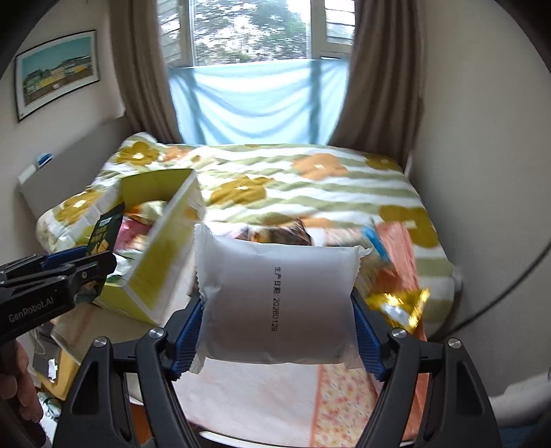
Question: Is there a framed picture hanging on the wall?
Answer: Yes, a framed picture hangs on the wall at the left.

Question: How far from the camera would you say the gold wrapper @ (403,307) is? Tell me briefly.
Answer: It's about 21.3 centimeters away.

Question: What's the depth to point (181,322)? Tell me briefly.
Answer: Around 7.7 centimeters.

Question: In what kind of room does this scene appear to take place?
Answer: A bedroom

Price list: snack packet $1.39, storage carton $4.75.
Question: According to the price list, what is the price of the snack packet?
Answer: $1.39

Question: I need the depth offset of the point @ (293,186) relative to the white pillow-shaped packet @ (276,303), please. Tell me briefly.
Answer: by 74.7 centimeters

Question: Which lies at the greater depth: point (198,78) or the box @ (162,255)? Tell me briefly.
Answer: Point (198,78) sits farther back.

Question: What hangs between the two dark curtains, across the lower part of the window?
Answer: A pale blue sheet of fabric

